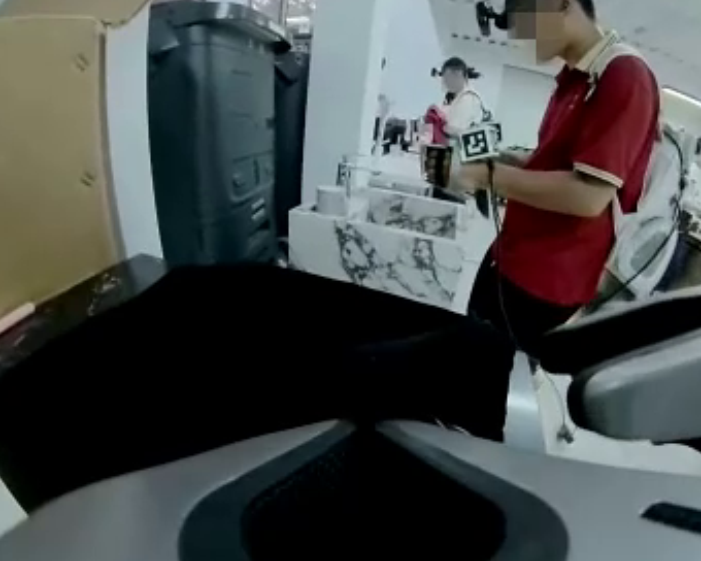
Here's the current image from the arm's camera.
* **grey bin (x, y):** x=221, y=130
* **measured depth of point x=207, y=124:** 74.4 centimeters
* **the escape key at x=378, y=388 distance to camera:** Escape key not found
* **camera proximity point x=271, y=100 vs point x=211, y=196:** Point x=211, y=196
